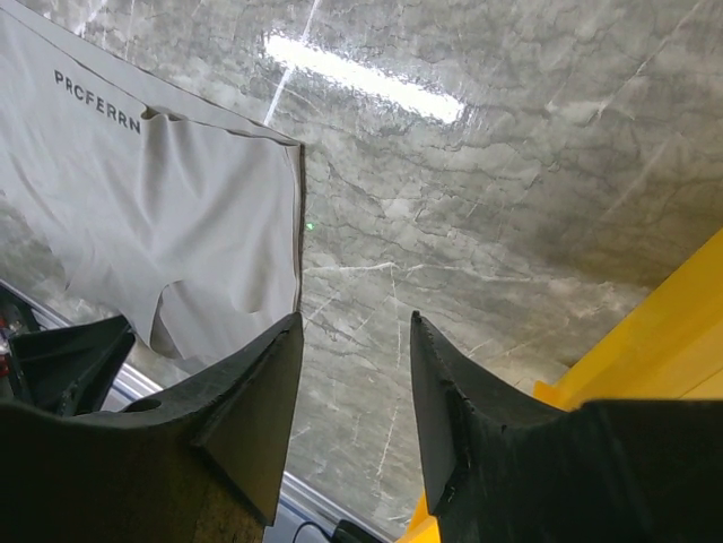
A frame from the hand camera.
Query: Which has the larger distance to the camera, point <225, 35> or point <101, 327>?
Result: point <101, 327>
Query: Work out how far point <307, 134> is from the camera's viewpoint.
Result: roughly 0.189 metres
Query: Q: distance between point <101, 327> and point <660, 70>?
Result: roughly 0.391 metres
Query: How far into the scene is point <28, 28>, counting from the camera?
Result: roughly 0.239 metres
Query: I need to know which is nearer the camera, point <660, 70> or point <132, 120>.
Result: point <660, 70>
